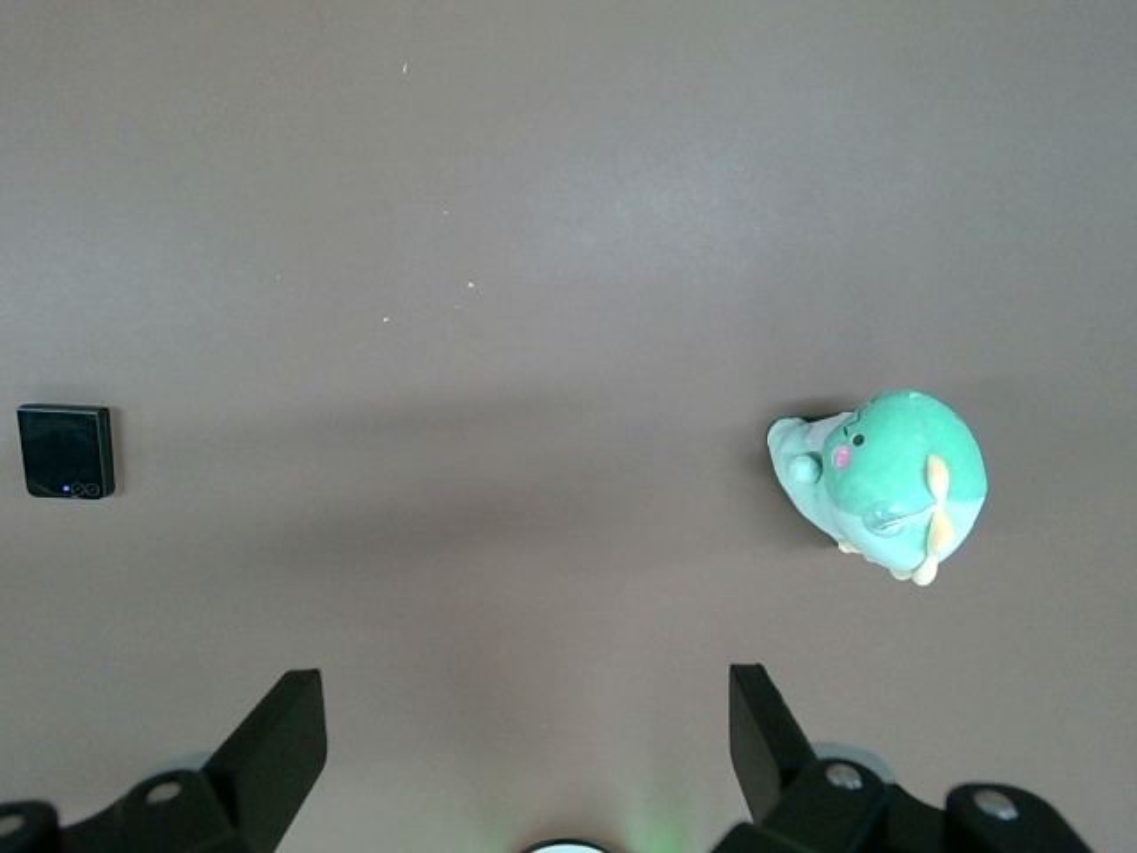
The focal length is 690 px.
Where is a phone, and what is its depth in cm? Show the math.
Pixel: (66, 454)
Opposite edges: (65, 406), (65, 498)
Apparent size = 498 - 406 = 92 px
Physical size ~ 8.5 cm
Depth = focal length * physical size / apparent size = 690 * 8.5 / 92 = 63.8 cm
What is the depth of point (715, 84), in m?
0.56
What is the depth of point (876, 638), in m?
0.65
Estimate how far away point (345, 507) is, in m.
0.63
